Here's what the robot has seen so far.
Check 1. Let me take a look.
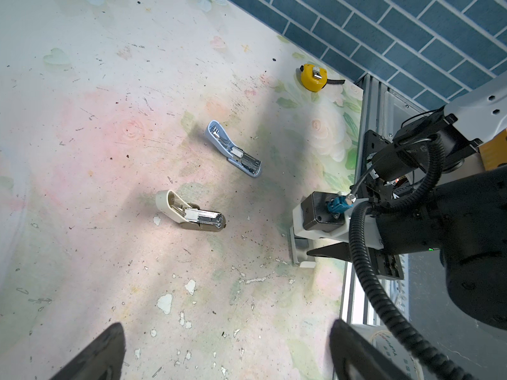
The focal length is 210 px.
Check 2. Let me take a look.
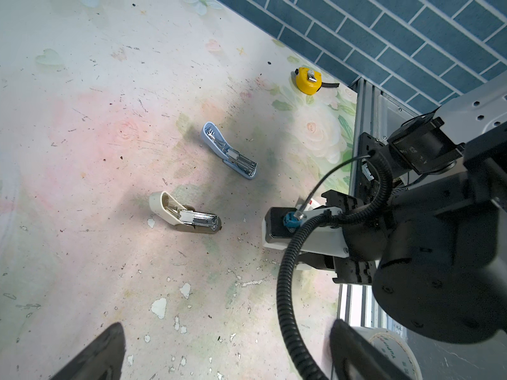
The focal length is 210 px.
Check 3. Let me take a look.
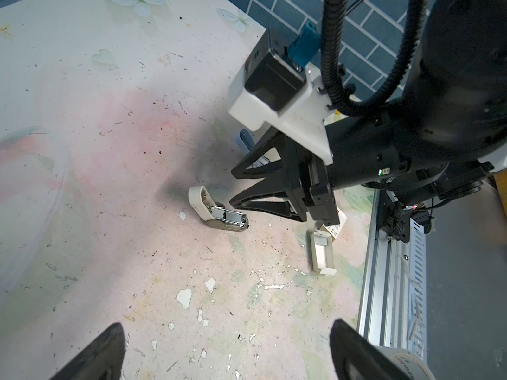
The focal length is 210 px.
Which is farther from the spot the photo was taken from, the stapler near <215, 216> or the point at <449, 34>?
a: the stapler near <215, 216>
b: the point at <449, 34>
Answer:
a
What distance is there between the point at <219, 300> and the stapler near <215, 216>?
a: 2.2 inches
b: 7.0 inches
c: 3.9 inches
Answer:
c
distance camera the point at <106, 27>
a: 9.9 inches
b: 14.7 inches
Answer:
b
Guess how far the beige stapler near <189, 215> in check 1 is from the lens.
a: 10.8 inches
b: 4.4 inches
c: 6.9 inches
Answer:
a
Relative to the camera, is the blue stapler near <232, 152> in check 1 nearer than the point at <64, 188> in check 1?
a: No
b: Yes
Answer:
a
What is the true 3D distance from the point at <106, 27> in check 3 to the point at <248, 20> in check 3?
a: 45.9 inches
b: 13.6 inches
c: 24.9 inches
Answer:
b
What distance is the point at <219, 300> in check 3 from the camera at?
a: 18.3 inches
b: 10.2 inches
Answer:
b
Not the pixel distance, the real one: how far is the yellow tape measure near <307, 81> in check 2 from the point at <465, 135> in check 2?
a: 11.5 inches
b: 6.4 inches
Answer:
a
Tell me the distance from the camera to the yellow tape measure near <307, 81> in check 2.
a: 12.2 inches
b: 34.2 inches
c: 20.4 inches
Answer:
c
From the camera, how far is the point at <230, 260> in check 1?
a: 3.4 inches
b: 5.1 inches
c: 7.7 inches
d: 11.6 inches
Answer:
d
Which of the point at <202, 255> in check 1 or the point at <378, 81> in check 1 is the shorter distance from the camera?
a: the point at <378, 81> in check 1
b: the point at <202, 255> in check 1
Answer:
b
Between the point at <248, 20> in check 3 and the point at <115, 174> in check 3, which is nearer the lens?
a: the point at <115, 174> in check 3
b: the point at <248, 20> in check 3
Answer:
a
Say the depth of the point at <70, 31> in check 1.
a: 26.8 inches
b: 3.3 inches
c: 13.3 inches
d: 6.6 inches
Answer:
c
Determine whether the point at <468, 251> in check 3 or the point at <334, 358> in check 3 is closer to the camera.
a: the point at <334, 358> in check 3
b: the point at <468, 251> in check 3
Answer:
a
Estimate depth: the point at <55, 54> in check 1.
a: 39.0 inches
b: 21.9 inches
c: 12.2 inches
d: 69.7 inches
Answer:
c
